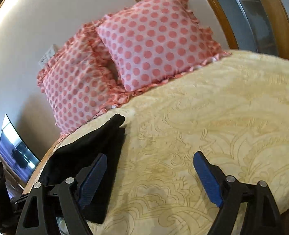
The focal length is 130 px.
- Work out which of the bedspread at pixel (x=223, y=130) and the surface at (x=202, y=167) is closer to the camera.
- The surface at (x=202, y=167)
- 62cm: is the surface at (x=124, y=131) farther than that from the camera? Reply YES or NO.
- NO
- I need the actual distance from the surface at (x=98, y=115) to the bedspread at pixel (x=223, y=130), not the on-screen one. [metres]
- ~0.502m
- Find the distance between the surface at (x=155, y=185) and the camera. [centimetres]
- ~13.4cm
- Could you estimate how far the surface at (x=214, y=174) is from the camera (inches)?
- ~2.9in
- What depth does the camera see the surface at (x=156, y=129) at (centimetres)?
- ~23.0cm
